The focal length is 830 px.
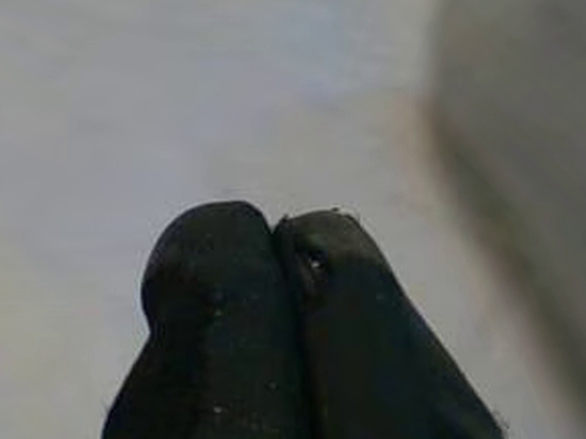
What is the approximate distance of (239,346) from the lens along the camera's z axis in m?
0.069

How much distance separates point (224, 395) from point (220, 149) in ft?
1.355

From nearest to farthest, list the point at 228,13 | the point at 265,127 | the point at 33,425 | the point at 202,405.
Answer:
the point at 202,405, the point at 33,425, the point at 265,127, the point at 228,13

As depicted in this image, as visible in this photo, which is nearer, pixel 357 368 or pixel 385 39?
pixel 357 368

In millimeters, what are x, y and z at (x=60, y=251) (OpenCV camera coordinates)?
(-118, 17, 417)

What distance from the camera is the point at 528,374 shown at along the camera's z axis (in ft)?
1.182

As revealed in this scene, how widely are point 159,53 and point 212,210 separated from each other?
18.65 inches

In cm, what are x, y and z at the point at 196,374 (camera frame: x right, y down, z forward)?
(-0.8, 1.2, 6.6)

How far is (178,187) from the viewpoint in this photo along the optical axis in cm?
44.8

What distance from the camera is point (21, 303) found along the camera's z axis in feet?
1.284

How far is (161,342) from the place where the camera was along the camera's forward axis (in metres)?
0.074

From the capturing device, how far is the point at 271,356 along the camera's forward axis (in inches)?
2.73

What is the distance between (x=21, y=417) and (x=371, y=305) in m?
0.309

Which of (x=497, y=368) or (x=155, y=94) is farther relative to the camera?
(x=155, y=94)

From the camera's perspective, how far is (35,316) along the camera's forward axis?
0.386 metres

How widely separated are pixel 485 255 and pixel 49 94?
28.7cm

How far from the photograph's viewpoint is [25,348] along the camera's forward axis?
373 mm

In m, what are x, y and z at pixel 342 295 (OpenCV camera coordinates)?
(0.004, 0.007, 0.076)

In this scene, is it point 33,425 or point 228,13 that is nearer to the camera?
point 33,425

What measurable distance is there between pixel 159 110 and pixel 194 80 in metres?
0.036

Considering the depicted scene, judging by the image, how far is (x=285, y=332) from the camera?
0.240 ft

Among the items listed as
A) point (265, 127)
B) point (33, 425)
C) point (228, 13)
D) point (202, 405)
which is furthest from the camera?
point (228, 13)

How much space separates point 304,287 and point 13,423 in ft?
0.993
